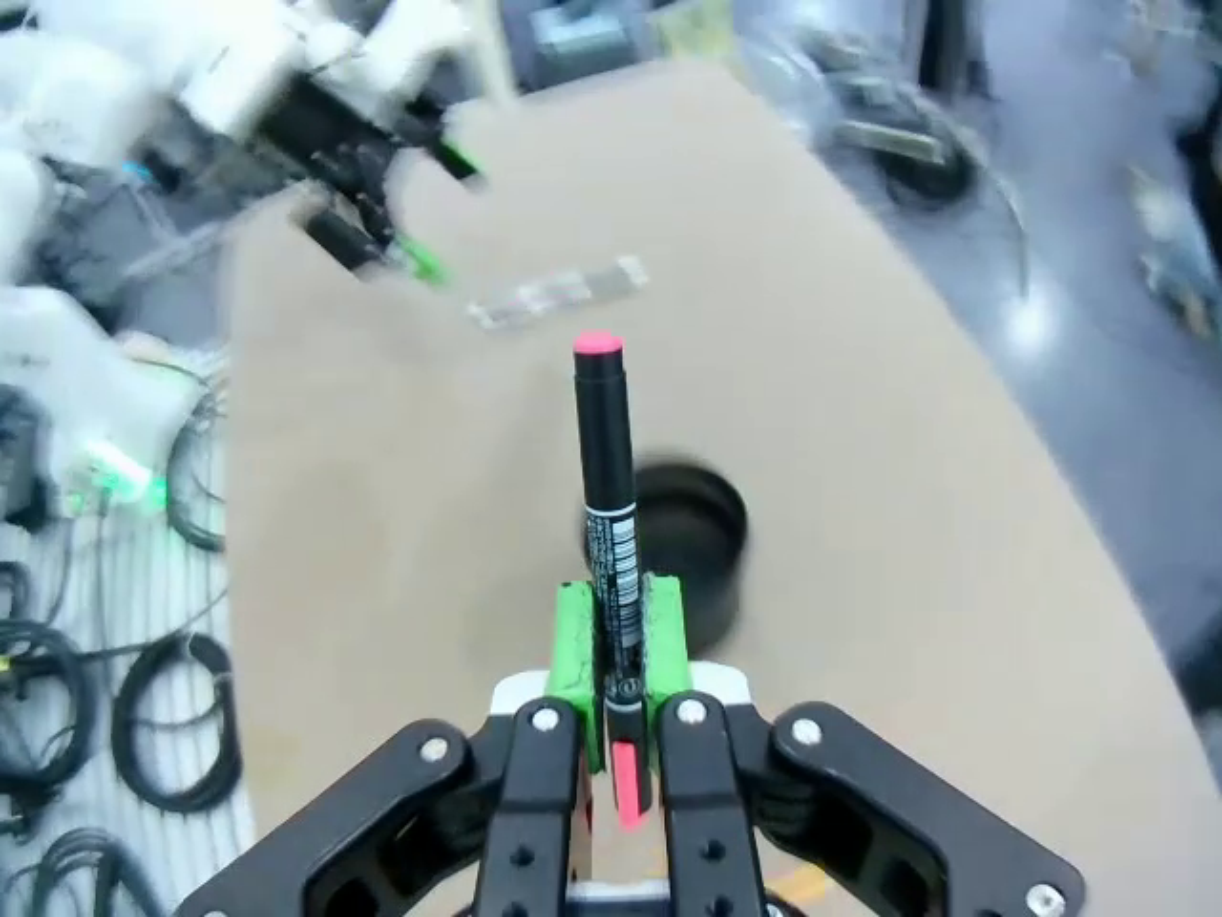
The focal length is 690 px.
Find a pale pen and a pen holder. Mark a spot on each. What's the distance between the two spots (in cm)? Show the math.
Pale pen: pixel (556, 291), depth: about 54.0 cm
Pen holder: pixel (705, 545), depth: about 33.9 cm
Offset in the image plane: about 20.3 cm
Depth offset = 54.0 - 33.9 = 20.1 cm
Total distance = sqrt(offset in the image plane^2 + depth offset^2) = sqrt(20.3^2 + 20.1^2) = 28.6 cm
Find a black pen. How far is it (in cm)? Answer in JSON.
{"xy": [606, 480], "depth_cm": 11.8}
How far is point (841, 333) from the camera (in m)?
0.493
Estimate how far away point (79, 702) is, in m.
0.527
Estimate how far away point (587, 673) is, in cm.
11.2
